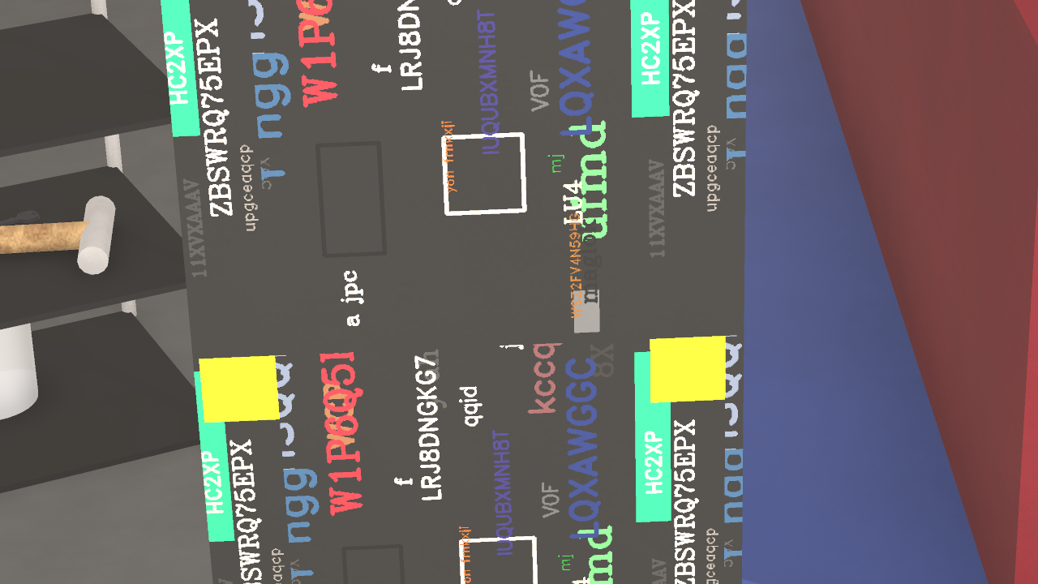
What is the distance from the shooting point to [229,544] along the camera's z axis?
0.46m

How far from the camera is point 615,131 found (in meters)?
0.43

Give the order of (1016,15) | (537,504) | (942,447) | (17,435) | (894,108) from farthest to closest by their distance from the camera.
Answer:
(17,435) > (894,108) > (942,447) > (1016,15) > (537,504)

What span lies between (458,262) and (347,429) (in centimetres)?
3.5

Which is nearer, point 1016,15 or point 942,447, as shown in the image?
point 1016,15

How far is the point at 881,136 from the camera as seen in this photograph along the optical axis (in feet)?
2.21

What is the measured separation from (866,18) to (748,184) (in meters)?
0.06

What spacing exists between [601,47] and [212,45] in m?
0.06

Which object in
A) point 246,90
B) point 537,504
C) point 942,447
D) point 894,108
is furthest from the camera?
point 894,108

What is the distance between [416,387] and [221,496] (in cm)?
3.8

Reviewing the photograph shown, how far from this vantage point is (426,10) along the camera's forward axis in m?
0.42

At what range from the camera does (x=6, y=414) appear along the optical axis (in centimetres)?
245.8

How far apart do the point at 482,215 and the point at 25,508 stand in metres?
1.94

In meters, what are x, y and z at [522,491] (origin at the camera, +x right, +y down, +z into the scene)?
(0.001, 0.033, 0.458)

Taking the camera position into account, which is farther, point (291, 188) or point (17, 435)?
point (17, 435)

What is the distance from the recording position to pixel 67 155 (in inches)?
119.24

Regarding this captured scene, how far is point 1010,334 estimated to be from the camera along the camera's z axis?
1.666ft

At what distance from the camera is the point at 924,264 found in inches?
24.11

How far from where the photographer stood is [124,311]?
8.696 ft

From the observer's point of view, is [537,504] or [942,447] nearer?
[537,504]

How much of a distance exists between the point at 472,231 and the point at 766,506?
0.511 feet

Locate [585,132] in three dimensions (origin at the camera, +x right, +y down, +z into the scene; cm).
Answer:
(1.1, -2.5, 43.1)

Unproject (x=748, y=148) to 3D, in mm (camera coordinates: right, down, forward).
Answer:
(63, -39, 745)
